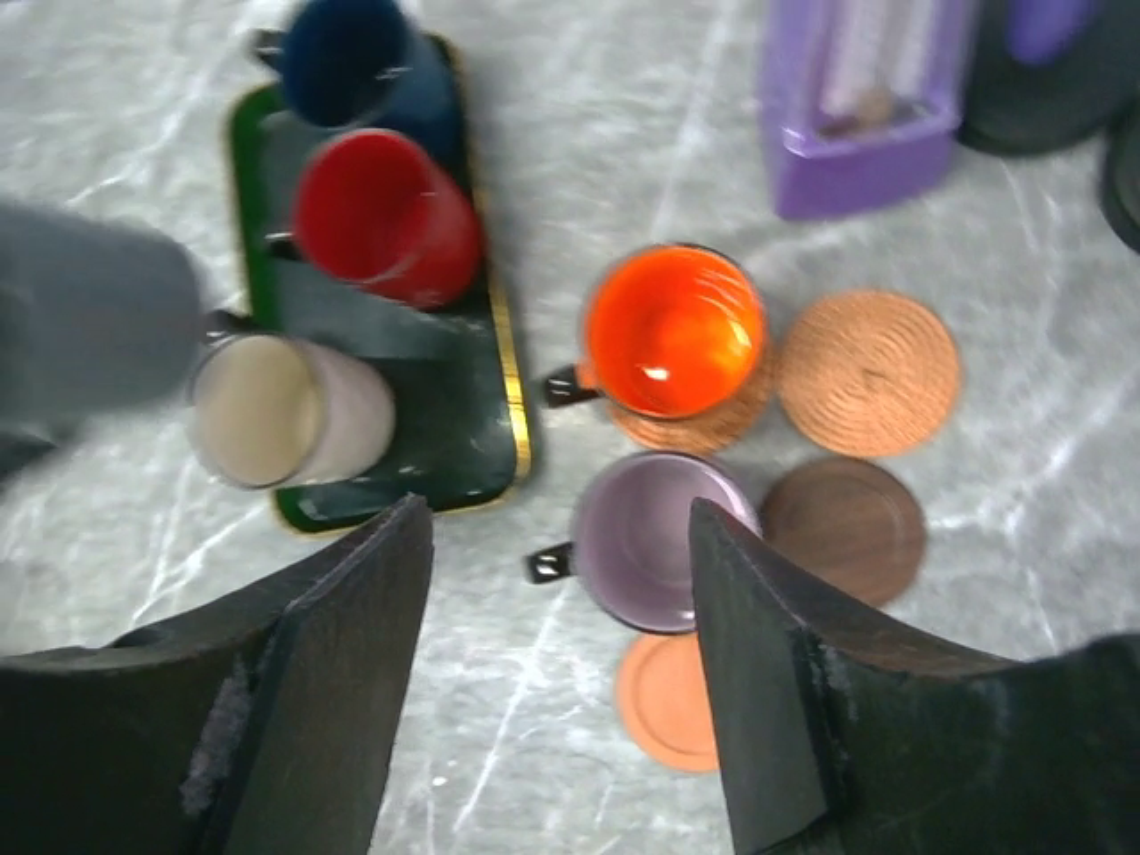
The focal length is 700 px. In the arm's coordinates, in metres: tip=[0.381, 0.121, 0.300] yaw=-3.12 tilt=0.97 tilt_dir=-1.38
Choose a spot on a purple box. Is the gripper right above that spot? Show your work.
Purple box: at (868, 91)
Spot straight below the gripper: (694, 488)
Error right in the image ≈ 0.093 m
Error up in the image ≈ 0.187 m
Image right, in the arm's axes = (cos(yaw), sin(yaw)) = (cos(-3.12), sin(-3.12)) = (-1.000, -0.022)
Image up, in the arm's axes = (-sin(yaw), cos(yaw)) = (0.022, -1.000)
Move = error right × image right + error up × image up = 0.093 × (-1.000, -0.022) + 0.187 × (0.022, -1.000) = (-0.089, -0.189) m
Target = tip + move = (0.381, 0.121) + (-0.089, -0.189) = (0.292, -0.068) m
Distance to move = √((-0.089)² + (-0.189)²) = 0.209 m
Lined up (within 0.02 m)? 0.209 ≥ 0.02, so no
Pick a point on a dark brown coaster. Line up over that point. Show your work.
Dark brown coaster: at (841, 528)
Spot straight below the gripper: (694, 488)
Error right in the image ≈ 0.083 m
Error up in the image ≈ -0.023 m
Image right, in the arm's axes = (cos(yaw), sin(yaw)) = (cos(-3.12), sin(-3.12)) = (-1.000, -0.022)
Image up, in the arm's axes = (-sin(yaw), cos(yaw)) = (0.022, -1.000)
Move = error right × image right + error up × image up = 0.083 × (-1.000, -0.022) + (-0.023) × (0.022, -1.000) = (-0.084, 0.021) m
Target = tip + move = (0.381, 0.121) + (-0.084, 0.021) = (0.297, 0.142) m
Distance to move = √((-0.084)² + 0.021²) = 0.087 m
Already lined up (within 0.02 m)? 0.087 ≥ 0.02, so no
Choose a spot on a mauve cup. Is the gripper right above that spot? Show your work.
Mauve cup: at (659, 540)
Spot straight below the gripper: (694, 488)
Error right in the image ≈ -0.020 m
Error up in the image ≈ -0.031 m
Image right, in the arm's axes = (cos(yaw), sin(yaw)) = (cos(-3.12), sin(-3.12)) = (-1.000, -0.022)
Image up, in the arm's axes = (-sin(yaw), cos(yaw)) = (0.022, -1.000)
Move = error right × image right + error up × image up = -0.020 × (-1.000, -0.022) + (-0.031) × (0.022, -1.000) = (0.019, 0.031) m
Target = tip + move = (0.381, 0.121) + (0.019, 0.031) = (0.400, 0.152) m
Distance to move = √(0.019² + 0.031²) = 0.036 m
Lined up (within 0.02 m)? 0.036 ≥ 0.02, so no
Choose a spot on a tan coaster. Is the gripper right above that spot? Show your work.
Tan coaster: at (871, 373)
Spot straight below the gripper: (694, 488)
Error right in the image ≈ 0.101 m
Error up in the image ≈ 0.066 m
Image right, in the arm's axes = (cos(yaw), sin(yaw)) = (cos(-3.12), sin(-3.12)) = (-1.000, -0.022)
Image up, in the arm's axes = (-sin(yaw), cos(yaw)) = (0.022, -1.000)
Move = error right × image right + error up × image up = 0.101 × (-1.000, -0.022) + 0.066 × (0.022, -1.000) = (-0.100, -0.068) m
Target = tip + move = (0.381, 0.121) + (-0.100, -0.068) = (0.281, 0.053) m
Distance to move = √((-0.100)² + (-0.068)²) = 0.121 m
Lined up (within 0.02 m)? 0.121 ≥ 0.02, so no
